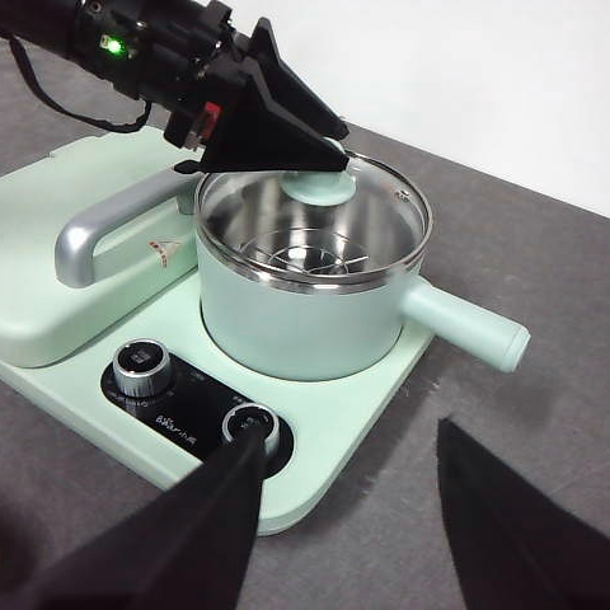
### How long is the lid at <276, 225>? Answer in cm. Round it.
15

### distance from the chrome handle at <83, 231> to the lid at <276, 225>? Answer in cm. Round it.
13

### Tell me the distance from the camera to the chrome handle. Answer in cm. Round it.
36

